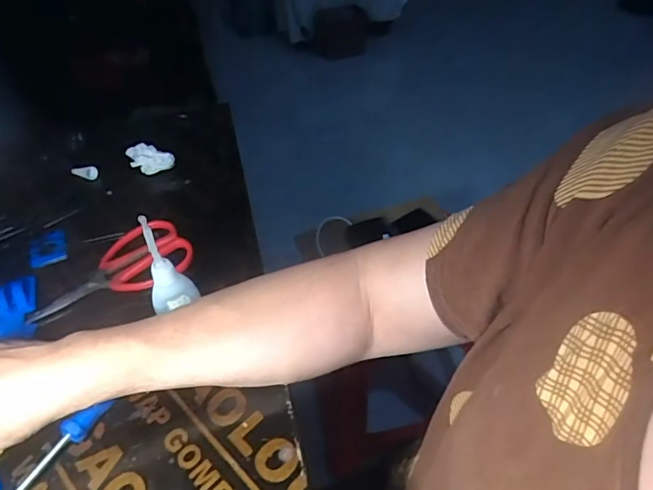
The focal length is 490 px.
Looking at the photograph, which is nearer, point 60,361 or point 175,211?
point 60,361

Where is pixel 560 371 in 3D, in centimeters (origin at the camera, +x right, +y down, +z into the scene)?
(11.0, 6.0, 22.9)

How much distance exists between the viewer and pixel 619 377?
0.204 m

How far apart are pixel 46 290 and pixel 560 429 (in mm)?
429

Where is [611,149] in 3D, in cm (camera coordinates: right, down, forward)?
(14.1, -4.7, 24.1)

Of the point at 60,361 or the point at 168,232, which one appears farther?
the point at 168,232

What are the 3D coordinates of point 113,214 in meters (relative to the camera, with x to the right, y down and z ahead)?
(-0.223, -0.032, 0.507)

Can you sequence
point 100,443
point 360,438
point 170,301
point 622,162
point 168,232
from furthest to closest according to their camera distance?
point 360,438 → point 168,232 → point 170,301 → point 100,443 → point 622,162

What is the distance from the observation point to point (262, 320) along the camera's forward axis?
33.0cm

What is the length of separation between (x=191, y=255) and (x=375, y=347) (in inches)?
7.76

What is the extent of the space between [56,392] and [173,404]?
0.259ft

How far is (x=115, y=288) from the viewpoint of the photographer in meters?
0.433

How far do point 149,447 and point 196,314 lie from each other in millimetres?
96

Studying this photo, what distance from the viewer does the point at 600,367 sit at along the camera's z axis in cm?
21.7

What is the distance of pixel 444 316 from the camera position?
0.312m

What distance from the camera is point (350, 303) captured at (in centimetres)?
34.4

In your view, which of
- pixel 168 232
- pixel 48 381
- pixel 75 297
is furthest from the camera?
pixel 168 232

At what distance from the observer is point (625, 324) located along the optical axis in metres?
0.209

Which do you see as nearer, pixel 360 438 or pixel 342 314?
pixel 342 314

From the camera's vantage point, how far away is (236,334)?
328 mm

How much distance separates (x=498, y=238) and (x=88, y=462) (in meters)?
0.303

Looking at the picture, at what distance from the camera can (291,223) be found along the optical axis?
204.9 cm
